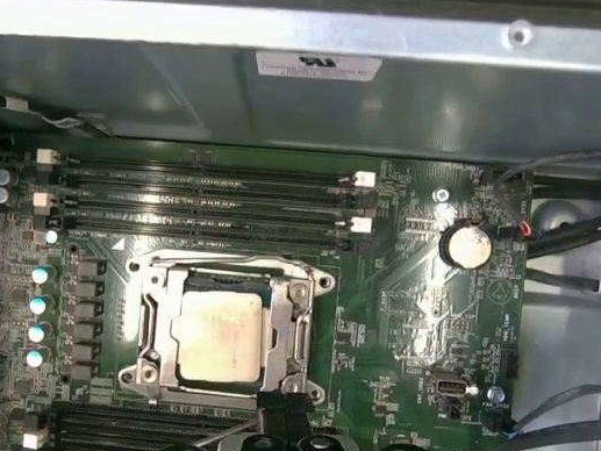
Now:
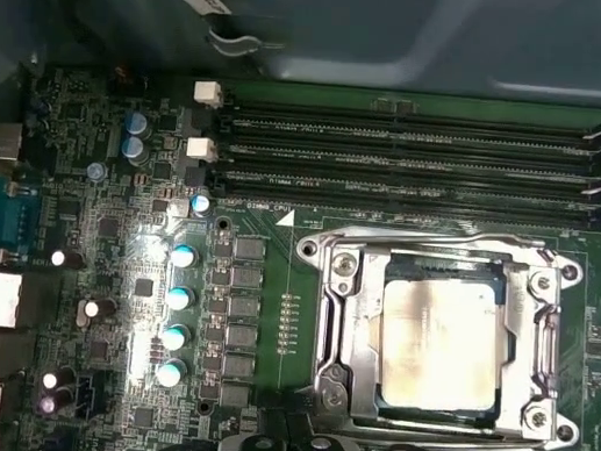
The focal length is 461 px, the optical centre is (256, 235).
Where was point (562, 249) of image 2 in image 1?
[321, 264]
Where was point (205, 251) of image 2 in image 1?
[61, 268]
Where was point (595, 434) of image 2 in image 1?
[338, 396]
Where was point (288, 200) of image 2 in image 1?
[120, 230]
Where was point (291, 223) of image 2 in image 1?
[122, 247]
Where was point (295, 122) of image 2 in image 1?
[124, 171]
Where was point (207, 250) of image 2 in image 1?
[63, 268]
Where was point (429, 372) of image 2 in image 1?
[213, 356]
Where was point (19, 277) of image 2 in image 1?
out of view
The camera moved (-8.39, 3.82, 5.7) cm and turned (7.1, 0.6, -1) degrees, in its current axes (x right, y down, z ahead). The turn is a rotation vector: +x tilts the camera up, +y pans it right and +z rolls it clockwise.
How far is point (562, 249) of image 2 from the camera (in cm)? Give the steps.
Same point in image 1: (321, 264)
Lens distortion: small
Corrected for the turn = (321, 264) rotated by (-7.1, -0.6, 1) degrees = (316, 323)
Parallax in x = 316 - 562 = -246 px
Pixels from centre = 316 - 256 = 60 px
Depth = (focal length * move right - pixels from centre * move ahead) / parallax = (461 * (-8.39) - 60 * 5.7) / (-246) = (-3867.79 - 342) / (-246) = -4209.79 / (-246) = 17.1 cm
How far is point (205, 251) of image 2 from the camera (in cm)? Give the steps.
Same point in image 1: (61, 268)
Lens distortion: small
Corrected for the turn = (61, 268) rotated by (-7.1, -0.6, 1) degrees = (51, 323)
Parallax in x = 51 - 205 = -154 px
Pixels from centre = 51 - 256 = -205 px
Depth = (focal length * move right - pixels from centre * move ahead) / parallax = (461 * (-8.39) - (-205) * 5.7) / (-154) = (-3867.79 - (-1168.5)) / (-154) = -2699.29 / (-154) = 17.5 cm
